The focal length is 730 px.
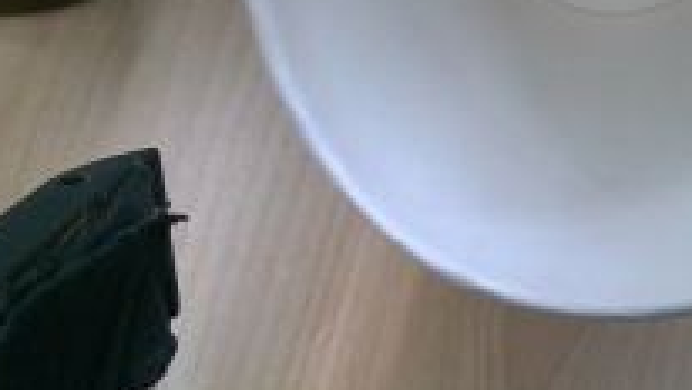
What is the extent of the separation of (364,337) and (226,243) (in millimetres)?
45

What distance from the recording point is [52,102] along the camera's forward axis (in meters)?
0.215

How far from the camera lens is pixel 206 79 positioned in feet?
0.710

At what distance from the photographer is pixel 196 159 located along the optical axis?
21.0 cm

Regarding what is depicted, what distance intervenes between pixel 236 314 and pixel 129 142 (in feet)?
0.185

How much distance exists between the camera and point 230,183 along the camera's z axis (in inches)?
8.19

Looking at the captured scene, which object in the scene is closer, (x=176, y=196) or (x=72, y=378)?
(x=72, y=378)

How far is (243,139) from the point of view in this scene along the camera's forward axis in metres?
0.211

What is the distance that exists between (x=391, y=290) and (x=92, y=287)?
5.08 inches

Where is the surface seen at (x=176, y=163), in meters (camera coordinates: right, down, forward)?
(-0.045, -0.009, 0.210)

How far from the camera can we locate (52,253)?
0.074m

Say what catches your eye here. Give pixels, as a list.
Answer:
- cup (683,15)

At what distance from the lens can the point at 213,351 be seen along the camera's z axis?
19.6 centimetres

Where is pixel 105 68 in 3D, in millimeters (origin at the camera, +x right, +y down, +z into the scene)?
(-67, -36, 217)

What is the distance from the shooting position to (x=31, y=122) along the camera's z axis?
0.213 meters

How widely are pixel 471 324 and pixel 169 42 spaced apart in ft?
0.389
